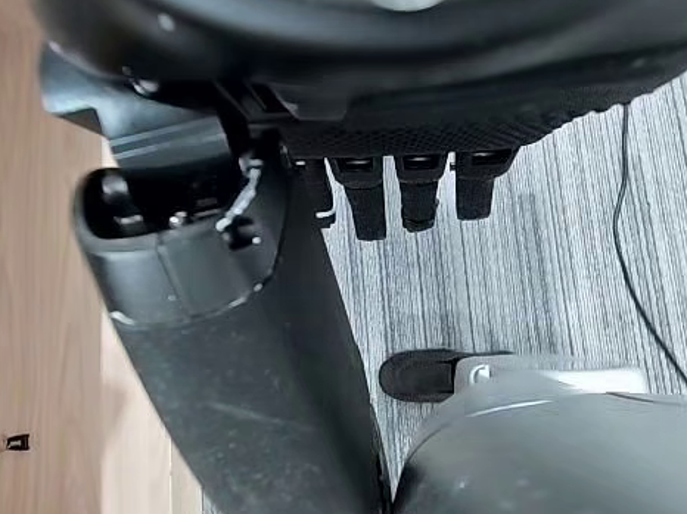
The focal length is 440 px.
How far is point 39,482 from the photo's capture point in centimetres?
54.0

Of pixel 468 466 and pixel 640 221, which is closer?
pixel 468 466

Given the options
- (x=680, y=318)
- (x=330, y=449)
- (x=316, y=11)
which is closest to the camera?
(x=316, y=11)

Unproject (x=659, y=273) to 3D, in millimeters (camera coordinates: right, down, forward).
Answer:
(392, 20, 534)

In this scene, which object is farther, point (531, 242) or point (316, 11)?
point (531, 242)

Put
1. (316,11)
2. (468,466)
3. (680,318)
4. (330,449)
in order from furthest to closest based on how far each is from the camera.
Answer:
(680,318), (468,466), (330,449), (316,11)

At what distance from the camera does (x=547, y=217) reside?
575 millimetres

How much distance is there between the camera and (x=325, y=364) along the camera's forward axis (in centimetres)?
6.5

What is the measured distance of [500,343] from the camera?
56.1cm

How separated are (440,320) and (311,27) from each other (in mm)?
562

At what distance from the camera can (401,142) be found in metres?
0.08

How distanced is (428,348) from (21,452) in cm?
51.1

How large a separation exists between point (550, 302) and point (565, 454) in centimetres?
51.3

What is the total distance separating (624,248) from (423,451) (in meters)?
0.56

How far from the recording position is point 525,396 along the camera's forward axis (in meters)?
0.12

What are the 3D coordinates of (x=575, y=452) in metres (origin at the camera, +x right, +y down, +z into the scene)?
(0.049, 0.042, 0.091)

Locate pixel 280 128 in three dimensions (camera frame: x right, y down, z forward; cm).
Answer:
(-0.9, -1.9, 6.9)

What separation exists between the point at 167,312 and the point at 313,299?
0.062ft

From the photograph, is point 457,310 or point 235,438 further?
point 457,310

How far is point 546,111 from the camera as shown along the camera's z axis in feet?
0.21

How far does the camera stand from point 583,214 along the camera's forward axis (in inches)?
22.28

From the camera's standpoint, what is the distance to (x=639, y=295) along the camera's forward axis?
1.756ft

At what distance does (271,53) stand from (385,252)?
1.871ft
